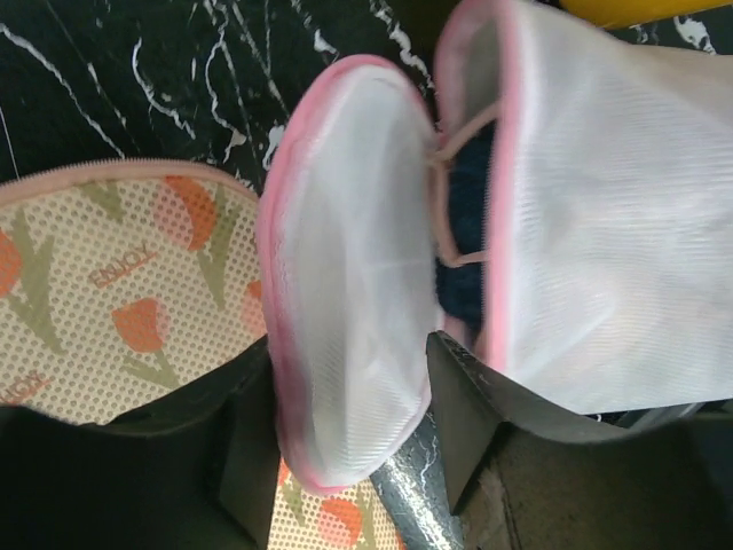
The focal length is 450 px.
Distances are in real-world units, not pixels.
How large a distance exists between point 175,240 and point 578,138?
149 mm

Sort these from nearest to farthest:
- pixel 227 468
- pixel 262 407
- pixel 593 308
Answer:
pixel 227 468
pixel 262 407
pixel 593 308

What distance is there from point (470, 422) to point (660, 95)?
144mm

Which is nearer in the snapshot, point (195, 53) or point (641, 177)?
point (641, 177)

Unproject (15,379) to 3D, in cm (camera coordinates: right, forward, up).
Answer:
(-12.2, 15.3, -3.5)

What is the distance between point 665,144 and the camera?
158mm

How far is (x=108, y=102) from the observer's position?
6.84 inches

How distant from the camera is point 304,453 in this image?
12.4 centimetres

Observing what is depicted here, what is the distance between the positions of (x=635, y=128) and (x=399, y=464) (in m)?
0.208

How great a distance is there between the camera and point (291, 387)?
4.62 inches

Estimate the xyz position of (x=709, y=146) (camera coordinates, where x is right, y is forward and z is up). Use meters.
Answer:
(0.123, 0.159, 0.048)

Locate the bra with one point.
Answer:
[470,125]

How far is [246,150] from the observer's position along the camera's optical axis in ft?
0.646

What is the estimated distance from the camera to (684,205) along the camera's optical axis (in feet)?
0.534

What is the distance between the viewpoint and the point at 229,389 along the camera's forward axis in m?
0.088

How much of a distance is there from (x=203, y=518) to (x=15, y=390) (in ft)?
0.422

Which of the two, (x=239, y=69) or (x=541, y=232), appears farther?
(x=239, y=69)

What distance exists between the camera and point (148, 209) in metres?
0.159
